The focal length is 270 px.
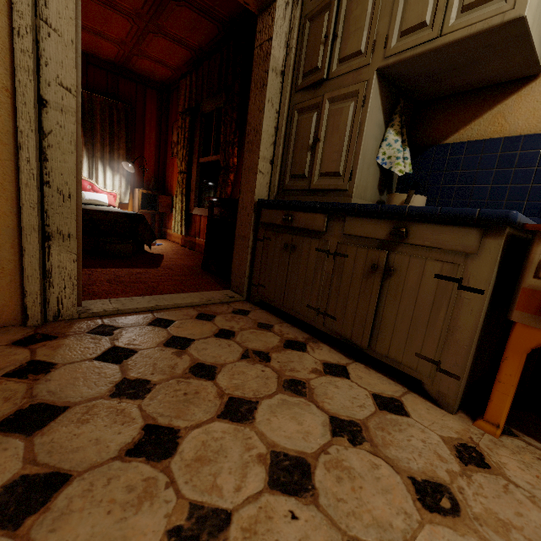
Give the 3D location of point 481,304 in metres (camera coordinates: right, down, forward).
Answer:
(0.79, 0.13, 1.01)

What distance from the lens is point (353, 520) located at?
2.13 feet

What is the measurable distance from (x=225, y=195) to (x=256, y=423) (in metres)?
2.90

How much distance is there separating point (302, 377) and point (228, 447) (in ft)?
1.63

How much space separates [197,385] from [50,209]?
1.12 m

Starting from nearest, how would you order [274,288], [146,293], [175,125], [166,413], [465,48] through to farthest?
[166,413], [465,48], [274,288], [146,293], [175,125]

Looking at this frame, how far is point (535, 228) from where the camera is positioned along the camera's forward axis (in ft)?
2.94

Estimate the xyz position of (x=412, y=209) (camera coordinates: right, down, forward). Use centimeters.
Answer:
(61, -26, 117)

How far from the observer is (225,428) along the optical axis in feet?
2.87

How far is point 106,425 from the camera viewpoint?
2.71 feet

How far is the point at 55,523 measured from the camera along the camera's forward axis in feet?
1.86

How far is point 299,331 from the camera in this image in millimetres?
1729

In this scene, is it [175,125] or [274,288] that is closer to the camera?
[274,288]

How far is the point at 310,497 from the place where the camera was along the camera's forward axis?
2.26 ft

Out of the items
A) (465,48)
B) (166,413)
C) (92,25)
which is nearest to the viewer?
(166,413)

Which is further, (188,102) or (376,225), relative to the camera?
(188,102)

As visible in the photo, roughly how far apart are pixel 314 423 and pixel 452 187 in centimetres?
154

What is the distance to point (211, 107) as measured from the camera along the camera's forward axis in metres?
3.96

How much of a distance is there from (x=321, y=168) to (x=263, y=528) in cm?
172

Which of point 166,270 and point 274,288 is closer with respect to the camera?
point 274,288

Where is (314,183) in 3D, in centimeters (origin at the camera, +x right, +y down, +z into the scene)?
(29, -58, 180)

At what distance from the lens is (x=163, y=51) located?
13.3 ft

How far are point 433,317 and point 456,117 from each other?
1.29 meters
